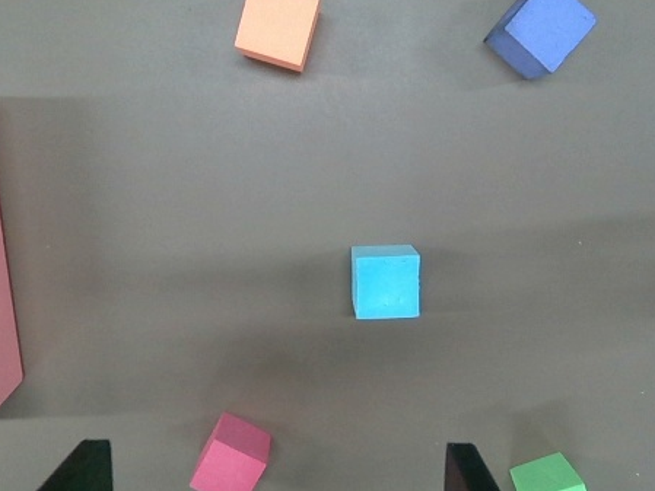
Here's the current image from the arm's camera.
Relative to the jaws, the side-to-side position of the pink-red cube at 235,453 is 7.0cm left.
Along the gripper's pointing direction, the pink-red cube at 235,453 lies ahead of the fingertips by 37.7cm.
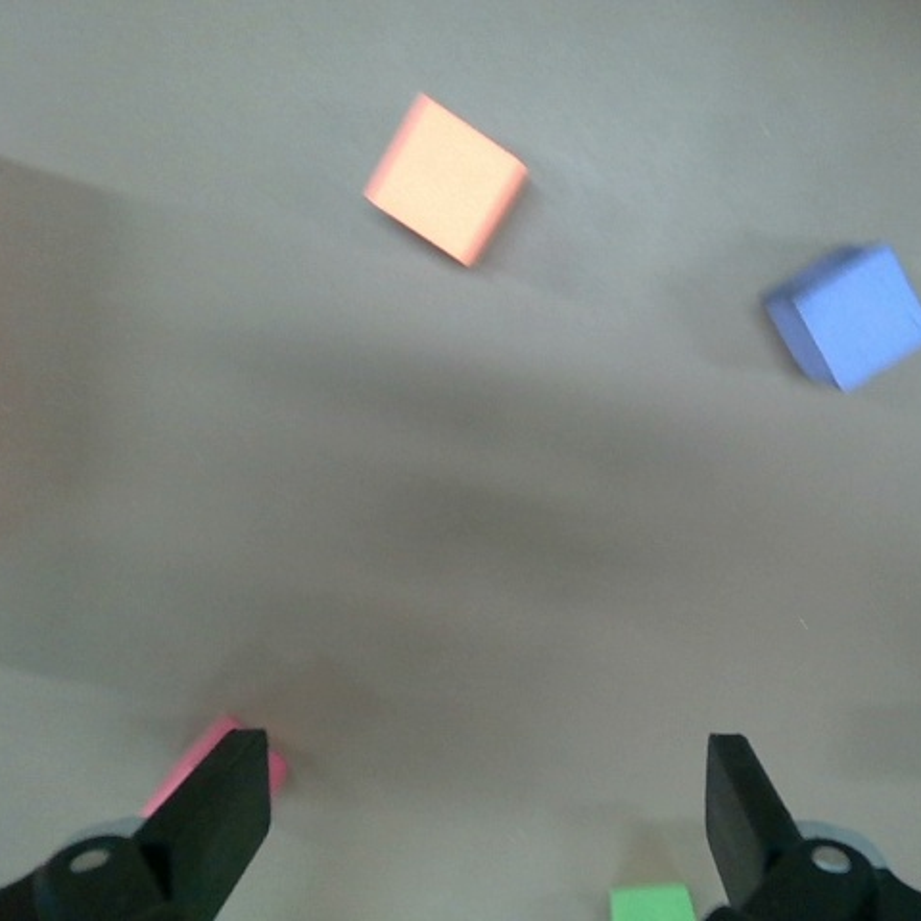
Relative to the jaws, the side-to-side position of the blue block at 849,317 is 17.9cm right.
Along the gripper's pointing direction, the blue block at 849,317 lies ahead of the fingertips by 25.1cm.
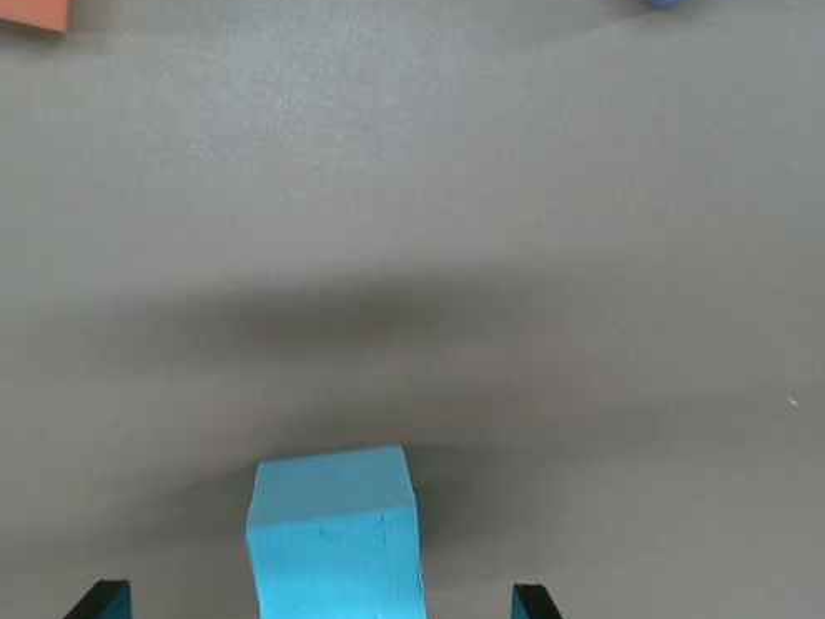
Along the gripper's pointing direction, the blue block at 331,515 lies ahead of the fingertips by 5.9cm.
